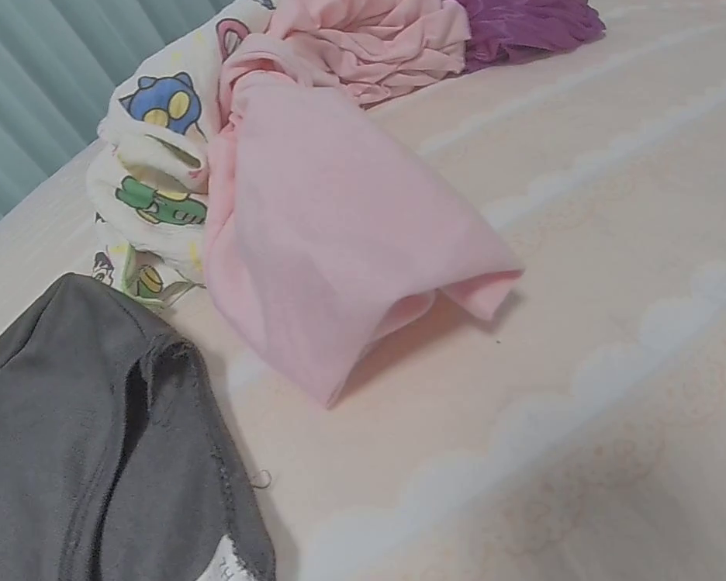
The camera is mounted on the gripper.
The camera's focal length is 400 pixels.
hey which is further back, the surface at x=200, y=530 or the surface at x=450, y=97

surface at x=450, y=97

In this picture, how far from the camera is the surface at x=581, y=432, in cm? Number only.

9.8

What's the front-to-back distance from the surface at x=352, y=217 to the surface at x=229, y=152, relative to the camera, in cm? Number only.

4.2

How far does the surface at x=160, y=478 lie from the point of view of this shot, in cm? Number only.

10.5

